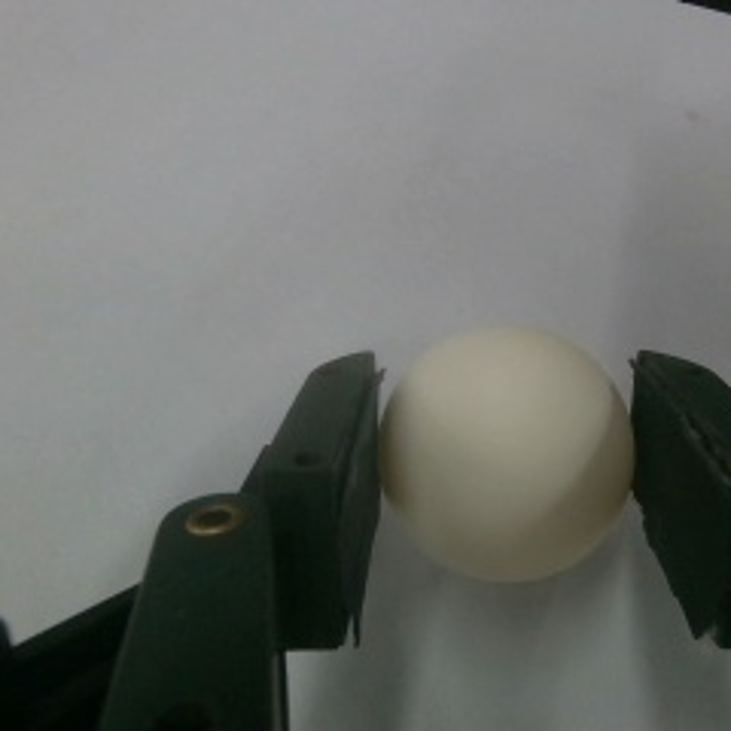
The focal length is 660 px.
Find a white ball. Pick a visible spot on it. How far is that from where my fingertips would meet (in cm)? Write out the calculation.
Where the fingertips would meet: pixel (494, 409), depth ≈ 11.4 cm
White ball: pixel (504, 452), depth ≈ 7.9 cm
Forward = object depth - fingertip depth = 7.9 - 11.4 = -3.5 cm
Right of the fingertips ≈ -0.2 cm
Down from the fingertips ≈ 0.3 cm
Distance = √(forward² + right² + down²) = √((-3.5)² + (-0.2)² + 0.3²) = 3.5 cm
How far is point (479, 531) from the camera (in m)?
0.08
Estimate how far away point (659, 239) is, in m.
0.18
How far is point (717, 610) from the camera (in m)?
0.07
